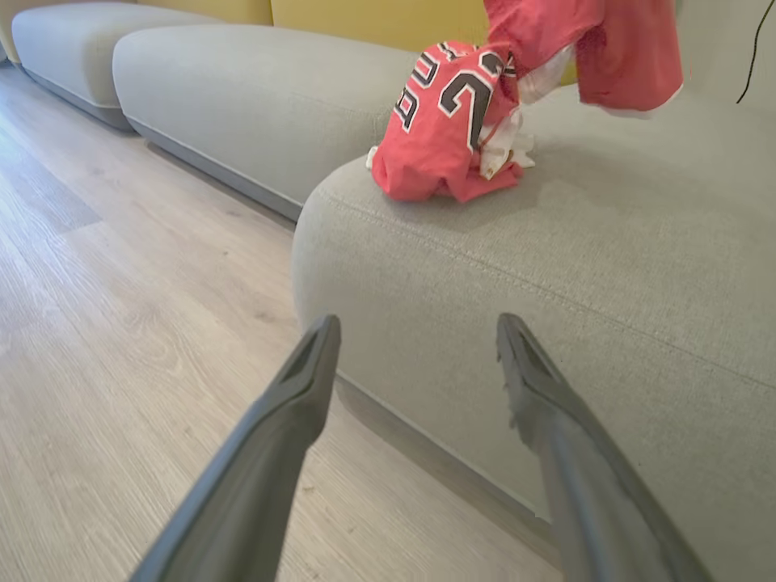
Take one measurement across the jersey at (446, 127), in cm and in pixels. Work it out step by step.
Real span ≈ 13.5 cm
Opposite edges: (446, 42), (446, 194)
Apparent span = 194 - 42 = 152 px
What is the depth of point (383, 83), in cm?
77.1
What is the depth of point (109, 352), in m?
0.644
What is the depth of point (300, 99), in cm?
75.2
